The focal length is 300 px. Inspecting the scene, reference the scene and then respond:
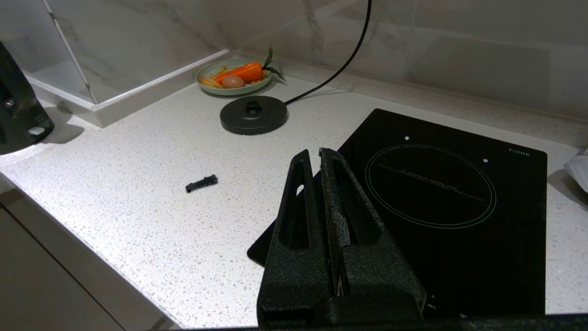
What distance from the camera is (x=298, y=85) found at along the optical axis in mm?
739

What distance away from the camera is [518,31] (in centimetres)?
48.9

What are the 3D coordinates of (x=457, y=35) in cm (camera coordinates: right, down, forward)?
(30.1, -24.0, 54.0)

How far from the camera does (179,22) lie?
704mm

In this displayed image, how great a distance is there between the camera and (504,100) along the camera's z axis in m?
0.557

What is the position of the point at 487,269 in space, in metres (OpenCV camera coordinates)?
(0.225, 0.120, 0.341)

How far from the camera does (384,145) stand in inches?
20.96

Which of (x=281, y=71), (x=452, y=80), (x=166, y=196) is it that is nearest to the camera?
(x=166, y=196)

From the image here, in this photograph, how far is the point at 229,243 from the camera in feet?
1.271

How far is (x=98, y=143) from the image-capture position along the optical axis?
0.577 m

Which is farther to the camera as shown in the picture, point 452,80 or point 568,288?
point 452,80

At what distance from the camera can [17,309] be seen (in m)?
0.659

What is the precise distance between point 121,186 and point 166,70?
360 millimetres

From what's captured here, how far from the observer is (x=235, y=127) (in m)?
0.582

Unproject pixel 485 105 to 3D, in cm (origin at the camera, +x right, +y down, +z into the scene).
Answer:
(37.4, -11.9, 57.4)

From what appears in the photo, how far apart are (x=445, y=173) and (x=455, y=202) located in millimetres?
65

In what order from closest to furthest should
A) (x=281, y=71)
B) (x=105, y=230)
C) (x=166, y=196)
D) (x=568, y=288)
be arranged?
(x=568, y=288)
(x=105, y=230)
(x=166, y=196)
(x=281, y=71)

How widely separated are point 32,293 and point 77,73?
0.503 metres

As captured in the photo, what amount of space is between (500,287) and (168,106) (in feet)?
2.252

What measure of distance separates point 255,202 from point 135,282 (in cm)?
18.0

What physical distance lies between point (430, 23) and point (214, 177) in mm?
487

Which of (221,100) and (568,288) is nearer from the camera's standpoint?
(568,288)

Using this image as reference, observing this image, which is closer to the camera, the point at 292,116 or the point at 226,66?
the point at 292,116
